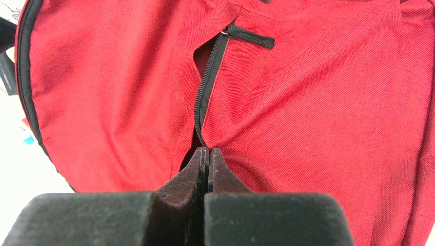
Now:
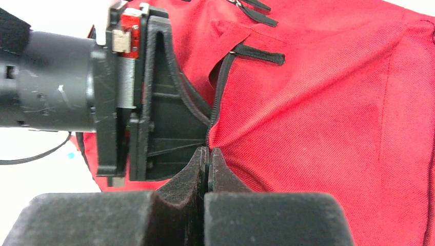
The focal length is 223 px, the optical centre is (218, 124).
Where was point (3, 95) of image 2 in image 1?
moved
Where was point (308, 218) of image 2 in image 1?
on the gripper
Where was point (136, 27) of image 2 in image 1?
moved
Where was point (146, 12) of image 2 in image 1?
out of view
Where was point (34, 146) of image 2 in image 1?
out of view
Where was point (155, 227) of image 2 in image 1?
on the gripper
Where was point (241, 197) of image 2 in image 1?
on the gripper
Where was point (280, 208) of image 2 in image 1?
on the gripper
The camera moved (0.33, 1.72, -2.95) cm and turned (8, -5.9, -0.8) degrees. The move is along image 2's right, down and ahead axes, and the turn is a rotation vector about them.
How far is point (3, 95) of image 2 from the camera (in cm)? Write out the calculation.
Match in image 1: it moved, so can't triangulate
Depth by eye ≈ 10.8 cm
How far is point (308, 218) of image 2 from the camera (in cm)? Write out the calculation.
Match in image 1: it moves with the camera, so can't triangulate
Depth by eye ≈ 3.1 cm
